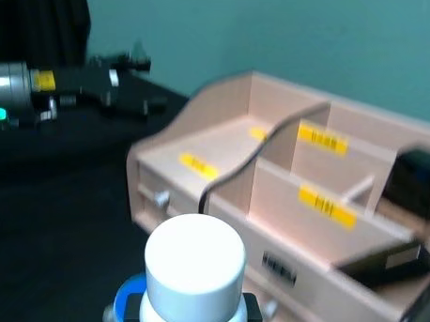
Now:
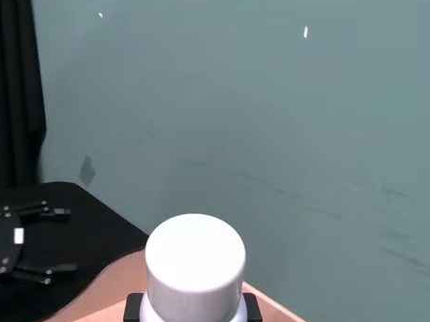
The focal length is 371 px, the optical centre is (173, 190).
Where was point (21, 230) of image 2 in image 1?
[114, 72]
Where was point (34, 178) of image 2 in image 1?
hidden
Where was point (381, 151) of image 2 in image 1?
out of view
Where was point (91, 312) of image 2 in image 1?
[186, 135]
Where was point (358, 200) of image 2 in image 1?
[429, 14]
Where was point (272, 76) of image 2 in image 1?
out of view
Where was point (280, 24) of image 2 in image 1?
out of view
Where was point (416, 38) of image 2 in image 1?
out of view
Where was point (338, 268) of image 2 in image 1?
[404, 89]
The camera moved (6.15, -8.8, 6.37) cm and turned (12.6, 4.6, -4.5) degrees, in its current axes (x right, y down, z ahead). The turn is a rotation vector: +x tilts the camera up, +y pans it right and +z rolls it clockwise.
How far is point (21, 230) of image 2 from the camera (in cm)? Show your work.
Match in image 1: (114, 72)
Lens distortion: small
Without the rotation = (114, 72) rotated by (-12.6, -4.6, 4.5) degrees = (92, 151)
Shift in y = 151 - 230 = -79 px
Pixels from centre = 151 - 190 = -39 px
Depth = (focal length * move down - pixels from centre * move ahead) / shift = (371 * (-8.8) - (-39) * 6.37) / (-79) = (-3264.8 - (-248.43)) / (-79) = -3016.37 / (-79) = 38.2 cm
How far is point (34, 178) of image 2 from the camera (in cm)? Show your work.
Match in image 1: hidden, so can't triangulate
Depth by eye: about 104.5 cm
